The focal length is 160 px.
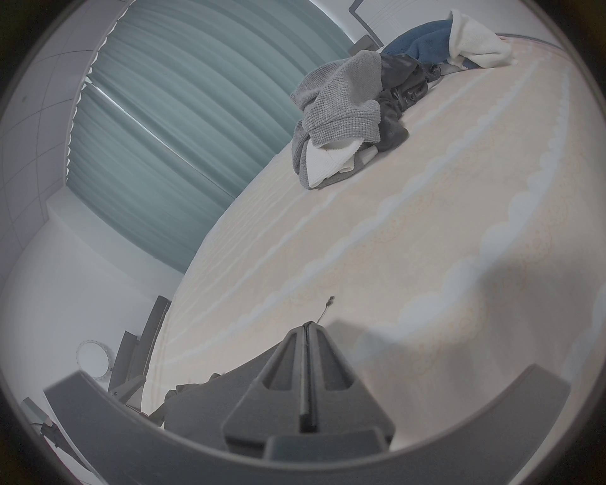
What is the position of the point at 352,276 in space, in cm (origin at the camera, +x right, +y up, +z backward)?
(3.5, -2.4, -11.3)

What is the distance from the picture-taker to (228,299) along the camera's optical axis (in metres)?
0.240

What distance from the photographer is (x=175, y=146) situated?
109.2cm

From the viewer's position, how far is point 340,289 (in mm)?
113

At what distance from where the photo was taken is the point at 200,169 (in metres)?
1.277

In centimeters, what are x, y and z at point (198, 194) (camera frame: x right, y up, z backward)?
(-104.1, 47.9, -143.3)

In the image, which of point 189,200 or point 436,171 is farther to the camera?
point 189,200

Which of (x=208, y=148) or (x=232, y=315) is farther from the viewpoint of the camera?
(x=208, y=148)

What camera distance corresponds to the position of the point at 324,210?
186 mm

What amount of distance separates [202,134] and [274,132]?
2.014 ft

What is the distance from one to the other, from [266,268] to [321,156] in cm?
15.8

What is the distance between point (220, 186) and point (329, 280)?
162.2cm

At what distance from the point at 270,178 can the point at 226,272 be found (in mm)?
404

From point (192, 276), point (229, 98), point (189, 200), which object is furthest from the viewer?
point (189, 200)

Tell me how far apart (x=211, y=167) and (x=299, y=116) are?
87.9 cm

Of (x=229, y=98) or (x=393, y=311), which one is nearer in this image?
(x=393, y=311)

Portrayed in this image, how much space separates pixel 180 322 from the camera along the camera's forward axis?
0.423 metres

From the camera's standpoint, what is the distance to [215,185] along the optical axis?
140.0 cm

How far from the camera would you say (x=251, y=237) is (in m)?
0.322

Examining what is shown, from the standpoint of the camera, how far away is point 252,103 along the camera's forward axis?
0.995 m

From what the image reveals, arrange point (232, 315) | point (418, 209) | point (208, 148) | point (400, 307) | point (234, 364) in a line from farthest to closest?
point (208, 148) → point (232, 315) → point (234, 364) → point (418, 209) → point (400, 307)

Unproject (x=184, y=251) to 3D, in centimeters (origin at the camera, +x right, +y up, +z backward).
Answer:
(-157.7, -11.6, -189.1)

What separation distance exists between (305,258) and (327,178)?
0.113 metres
